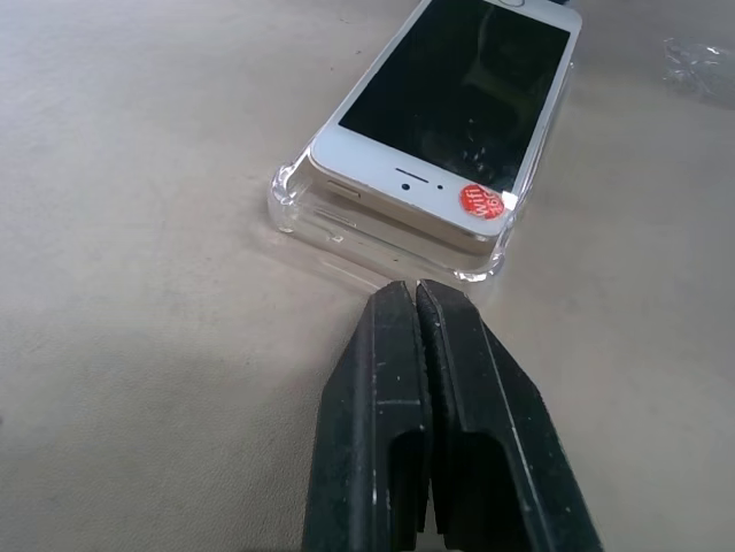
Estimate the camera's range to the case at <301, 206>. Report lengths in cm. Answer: 11cm
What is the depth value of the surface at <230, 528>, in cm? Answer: 8cm
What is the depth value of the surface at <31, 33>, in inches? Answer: 6in
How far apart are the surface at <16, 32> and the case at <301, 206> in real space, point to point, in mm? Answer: 115mm
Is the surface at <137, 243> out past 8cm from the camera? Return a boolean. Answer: True
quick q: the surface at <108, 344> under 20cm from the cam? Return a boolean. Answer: True
